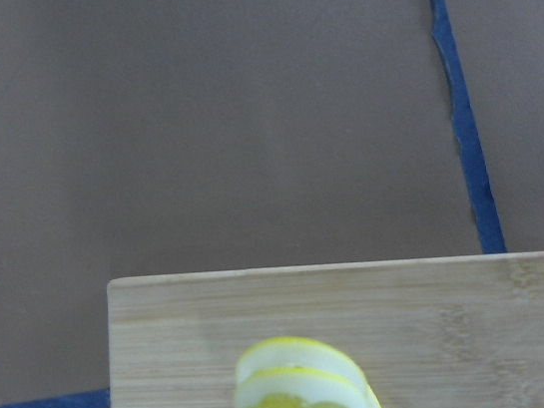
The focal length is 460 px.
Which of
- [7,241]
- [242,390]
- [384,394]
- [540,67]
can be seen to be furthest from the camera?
[7,241]

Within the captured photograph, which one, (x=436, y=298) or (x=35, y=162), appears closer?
(x=436, y=298)

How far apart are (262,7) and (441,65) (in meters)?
0.094

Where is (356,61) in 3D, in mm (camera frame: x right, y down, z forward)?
(42, -71, 230)

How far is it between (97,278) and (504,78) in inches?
8.80

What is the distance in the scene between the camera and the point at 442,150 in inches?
8.68

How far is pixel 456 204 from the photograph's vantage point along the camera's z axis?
8.56 inches

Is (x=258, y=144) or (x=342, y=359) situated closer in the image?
(x=342, y=359)

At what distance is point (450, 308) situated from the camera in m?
0.195

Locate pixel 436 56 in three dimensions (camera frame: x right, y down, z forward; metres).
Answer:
(0.079, -0.071, 0.225)

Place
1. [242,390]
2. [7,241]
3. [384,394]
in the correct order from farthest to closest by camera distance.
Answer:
1. [7,241]
2. [384,394]
3. [242,390]

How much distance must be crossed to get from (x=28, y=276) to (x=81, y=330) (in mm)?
42

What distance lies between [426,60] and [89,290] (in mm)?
205

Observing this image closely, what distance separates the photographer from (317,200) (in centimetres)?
22.6

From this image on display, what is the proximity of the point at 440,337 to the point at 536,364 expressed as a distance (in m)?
0.038

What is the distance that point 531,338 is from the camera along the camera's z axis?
0.623 feet

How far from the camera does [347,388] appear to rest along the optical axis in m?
0.131

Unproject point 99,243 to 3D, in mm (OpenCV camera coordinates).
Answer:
(-90, 21, 239)

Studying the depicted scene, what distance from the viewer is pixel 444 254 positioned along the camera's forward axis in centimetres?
21.6

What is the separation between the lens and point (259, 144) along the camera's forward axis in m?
0.232

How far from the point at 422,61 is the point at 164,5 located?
0.450 feet

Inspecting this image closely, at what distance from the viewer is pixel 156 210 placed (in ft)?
0.776
